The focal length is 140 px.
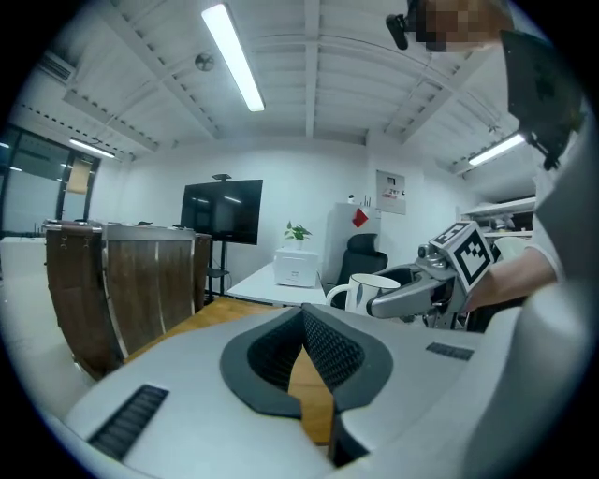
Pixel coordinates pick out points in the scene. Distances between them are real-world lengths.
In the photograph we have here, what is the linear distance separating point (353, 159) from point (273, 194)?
1.354 metres

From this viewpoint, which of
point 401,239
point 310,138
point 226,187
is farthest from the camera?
point 310,138

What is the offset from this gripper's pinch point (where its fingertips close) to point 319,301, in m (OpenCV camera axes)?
(0.099, 0.329, 0.679)

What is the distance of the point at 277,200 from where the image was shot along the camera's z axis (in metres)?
2.017

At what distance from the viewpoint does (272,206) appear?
2.018 m

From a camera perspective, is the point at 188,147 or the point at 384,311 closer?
the point at 384,311

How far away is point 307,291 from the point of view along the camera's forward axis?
0.941 m

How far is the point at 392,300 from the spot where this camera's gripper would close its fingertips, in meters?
0.094

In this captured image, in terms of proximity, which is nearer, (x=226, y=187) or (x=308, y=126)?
(x=226, y=187)

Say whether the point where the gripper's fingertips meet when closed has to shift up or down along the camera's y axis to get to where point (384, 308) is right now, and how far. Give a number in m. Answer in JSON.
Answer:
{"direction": "down", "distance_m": 0.024}

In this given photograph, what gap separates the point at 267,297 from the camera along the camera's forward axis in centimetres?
79.0

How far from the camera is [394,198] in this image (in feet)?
5.710

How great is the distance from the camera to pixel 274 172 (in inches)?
79.55

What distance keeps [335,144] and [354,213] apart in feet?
4.541

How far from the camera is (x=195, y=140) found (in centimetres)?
206.7

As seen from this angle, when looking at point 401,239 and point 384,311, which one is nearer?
point 384,311

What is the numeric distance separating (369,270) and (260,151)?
226.7 cm

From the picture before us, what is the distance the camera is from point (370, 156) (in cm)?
180.8

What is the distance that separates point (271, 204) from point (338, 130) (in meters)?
1.646

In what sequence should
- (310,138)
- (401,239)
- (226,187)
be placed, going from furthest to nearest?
(310,138), (401,239), (226,187)

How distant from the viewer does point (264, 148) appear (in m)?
2.026

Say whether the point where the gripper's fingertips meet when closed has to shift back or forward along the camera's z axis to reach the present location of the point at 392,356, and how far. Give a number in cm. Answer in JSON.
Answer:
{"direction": "back", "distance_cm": 6.0}

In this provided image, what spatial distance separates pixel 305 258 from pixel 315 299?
29.5cm

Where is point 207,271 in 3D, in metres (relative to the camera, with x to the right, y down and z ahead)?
(-1.088, 0.400, 1.437)

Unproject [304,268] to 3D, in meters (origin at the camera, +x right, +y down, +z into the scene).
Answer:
(0.022, 0.219, 0.990)

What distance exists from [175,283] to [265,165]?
1.938 meters

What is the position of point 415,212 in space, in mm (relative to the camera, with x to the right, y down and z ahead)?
(1663, -358, 1734)
